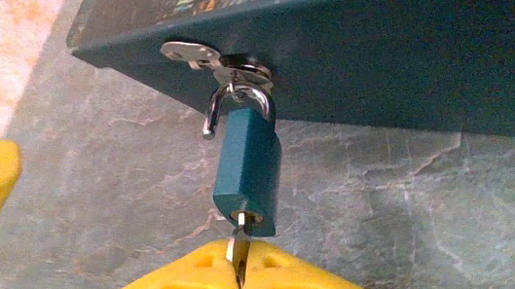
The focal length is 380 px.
What's the planar correction from the current tool axis to the padlock?
A. 0 millimeters to the right, 24 millimeters up
B. 0 millimeters to the right, 24 millimeters down
-> A
